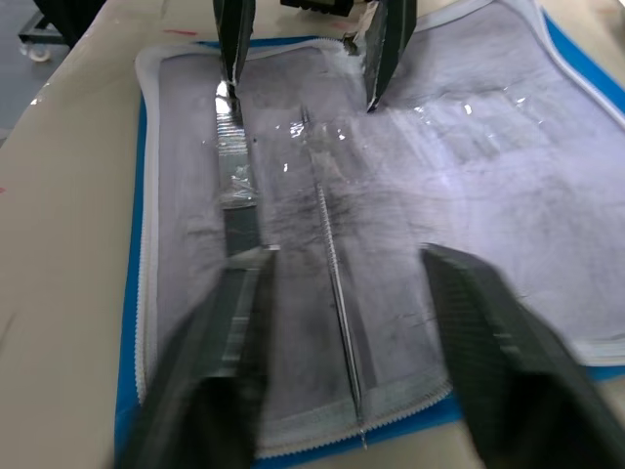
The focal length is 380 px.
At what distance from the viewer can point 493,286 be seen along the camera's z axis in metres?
0.072

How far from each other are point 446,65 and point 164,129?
4.73 inches

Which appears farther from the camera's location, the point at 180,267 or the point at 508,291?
the point at 180,267

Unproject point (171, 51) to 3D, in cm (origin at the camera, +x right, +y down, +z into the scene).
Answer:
(-6.0, -7.8, 16.2)

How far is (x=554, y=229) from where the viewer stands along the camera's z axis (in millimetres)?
112

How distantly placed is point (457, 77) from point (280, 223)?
10.6 centimetres

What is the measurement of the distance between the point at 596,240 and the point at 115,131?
0.159 m

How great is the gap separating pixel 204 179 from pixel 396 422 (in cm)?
8.7

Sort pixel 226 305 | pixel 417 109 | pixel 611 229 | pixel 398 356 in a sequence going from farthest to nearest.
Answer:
1. pixel 417 109
2. pixel 611 229
3. pixel 398 356
4. pixel 226 305

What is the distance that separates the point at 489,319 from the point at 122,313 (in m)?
0.084

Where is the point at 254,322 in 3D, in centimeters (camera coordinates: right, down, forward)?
(-1.0, 1.7, 7.0)

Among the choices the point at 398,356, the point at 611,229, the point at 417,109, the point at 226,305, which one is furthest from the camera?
the point at 417,109

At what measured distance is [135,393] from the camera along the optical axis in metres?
0.085

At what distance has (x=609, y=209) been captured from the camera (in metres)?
0.119

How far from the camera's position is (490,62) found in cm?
16.9

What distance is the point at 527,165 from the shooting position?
0.128m

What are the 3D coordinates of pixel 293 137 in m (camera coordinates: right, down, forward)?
(-0.006, -0.033, 0.133)

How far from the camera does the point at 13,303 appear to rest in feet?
0.313

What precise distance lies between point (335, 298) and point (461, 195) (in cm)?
5.4

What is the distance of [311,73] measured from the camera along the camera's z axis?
0.518ft

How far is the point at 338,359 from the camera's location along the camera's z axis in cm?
8.9

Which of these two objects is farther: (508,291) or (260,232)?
(260,232)
